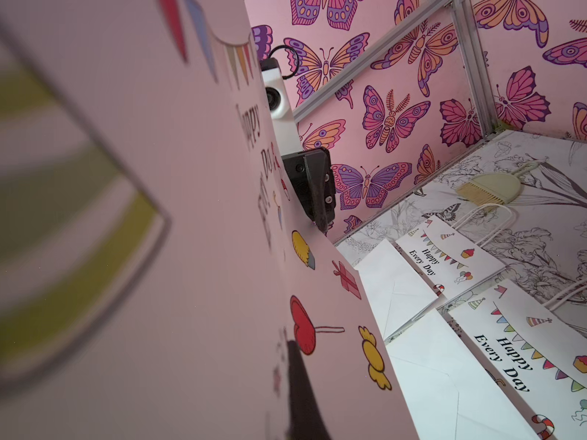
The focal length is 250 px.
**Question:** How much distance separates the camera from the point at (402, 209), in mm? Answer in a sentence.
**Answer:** The estimated depth of the point at (402, 209) from the camera is 765 mm.

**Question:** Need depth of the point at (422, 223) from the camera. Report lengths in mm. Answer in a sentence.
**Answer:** The camera sees the point at (422, 223) at a depth of 676 mm.

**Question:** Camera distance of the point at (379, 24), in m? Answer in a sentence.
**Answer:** The z-distance from the camera to the point at (379, 24) is 0.647 m.

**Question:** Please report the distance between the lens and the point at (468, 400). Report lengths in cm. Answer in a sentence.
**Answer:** In this image, the depth of the point at (468, 400) is roughly 39.7 cm.

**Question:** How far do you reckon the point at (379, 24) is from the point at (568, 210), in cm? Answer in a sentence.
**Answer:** The estimated distance from the point at (568, 210) to the point at (379, 24) is 57.1 cm.

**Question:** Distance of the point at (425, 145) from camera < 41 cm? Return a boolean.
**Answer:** False

